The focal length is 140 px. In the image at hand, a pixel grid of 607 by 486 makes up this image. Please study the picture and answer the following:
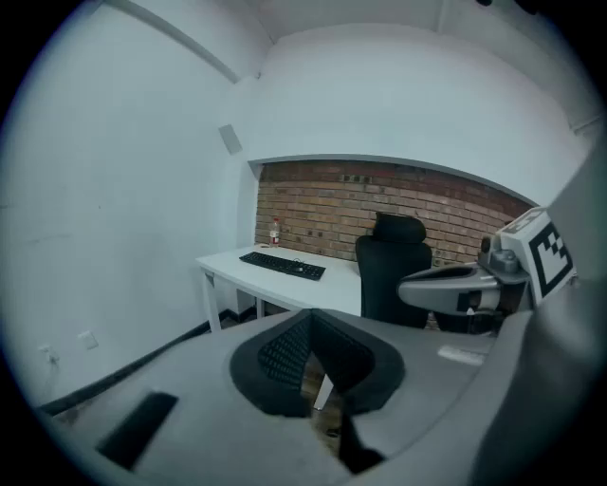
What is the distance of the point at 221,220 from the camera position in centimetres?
104.1

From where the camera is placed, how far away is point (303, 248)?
1.067 meters

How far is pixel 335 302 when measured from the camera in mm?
453

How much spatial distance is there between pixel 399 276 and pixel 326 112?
3.563 feet

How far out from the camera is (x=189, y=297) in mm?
843

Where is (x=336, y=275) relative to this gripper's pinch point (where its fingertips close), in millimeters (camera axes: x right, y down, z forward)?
(132, 112, 561)

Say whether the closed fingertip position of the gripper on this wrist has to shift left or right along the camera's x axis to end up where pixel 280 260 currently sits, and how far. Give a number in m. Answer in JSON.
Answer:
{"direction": "left", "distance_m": 0.147}

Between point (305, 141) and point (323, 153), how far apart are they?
15.4cm

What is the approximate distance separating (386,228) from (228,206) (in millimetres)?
1104

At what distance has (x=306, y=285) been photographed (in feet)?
1.809

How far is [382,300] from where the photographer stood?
26.05 inches

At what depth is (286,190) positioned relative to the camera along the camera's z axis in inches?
42.09

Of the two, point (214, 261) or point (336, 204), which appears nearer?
point (214, 261)

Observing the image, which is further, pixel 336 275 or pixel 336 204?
pixel 336 204

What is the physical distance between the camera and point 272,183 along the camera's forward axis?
3.630 ft

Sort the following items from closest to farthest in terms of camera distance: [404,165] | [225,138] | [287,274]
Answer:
1. [287,274]
2. [404,165]
3. [225,138]

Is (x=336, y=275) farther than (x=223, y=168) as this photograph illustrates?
No

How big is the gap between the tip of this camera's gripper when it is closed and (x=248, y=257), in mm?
688

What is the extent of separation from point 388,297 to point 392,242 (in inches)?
11.68

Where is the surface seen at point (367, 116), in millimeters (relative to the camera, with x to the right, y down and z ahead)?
(363, -755, 663)

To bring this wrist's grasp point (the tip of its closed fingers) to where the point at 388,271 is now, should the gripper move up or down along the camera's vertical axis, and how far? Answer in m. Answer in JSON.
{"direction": "down", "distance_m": 0.099}

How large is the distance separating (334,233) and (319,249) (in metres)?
0.160

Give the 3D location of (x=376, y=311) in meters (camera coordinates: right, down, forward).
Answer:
(0.359, 0.368, 0.662)

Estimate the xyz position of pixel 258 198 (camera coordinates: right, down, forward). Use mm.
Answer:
(-419, -366, 1170)

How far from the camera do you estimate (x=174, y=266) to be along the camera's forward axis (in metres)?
0.735

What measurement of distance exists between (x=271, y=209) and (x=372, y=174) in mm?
792

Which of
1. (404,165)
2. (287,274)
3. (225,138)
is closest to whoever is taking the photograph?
(287,274)
